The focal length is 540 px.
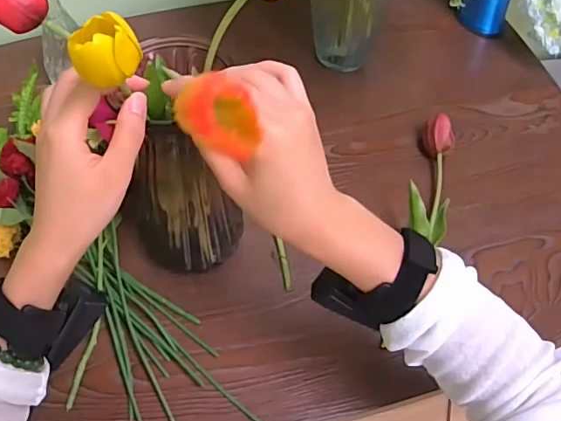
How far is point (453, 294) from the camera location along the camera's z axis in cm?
33.4

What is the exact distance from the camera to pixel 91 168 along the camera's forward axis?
30.8 cm

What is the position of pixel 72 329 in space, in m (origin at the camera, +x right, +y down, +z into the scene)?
(-0.147, 0.089, 0.362)

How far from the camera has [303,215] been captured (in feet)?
1.045

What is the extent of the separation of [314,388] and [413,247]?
0.605ft

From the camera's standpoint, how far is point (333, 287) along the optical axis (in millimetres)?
375

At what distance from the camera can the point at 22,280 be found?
306mm

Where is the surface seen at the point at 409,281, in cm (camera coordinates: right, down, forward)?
(8.4, 4.4, 33.3)

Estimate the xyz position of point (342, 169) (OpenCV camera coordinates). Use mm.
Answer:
(69, -44, 588)

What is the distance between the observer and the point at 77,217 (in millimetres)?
310

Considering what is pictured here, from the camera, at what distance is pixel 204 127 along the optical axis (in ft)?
0.781

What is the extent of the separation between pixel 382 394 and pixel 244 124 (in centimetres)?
31.8

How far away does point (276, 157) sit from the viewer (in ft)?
0.984

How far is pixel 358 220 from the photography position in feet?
1.114
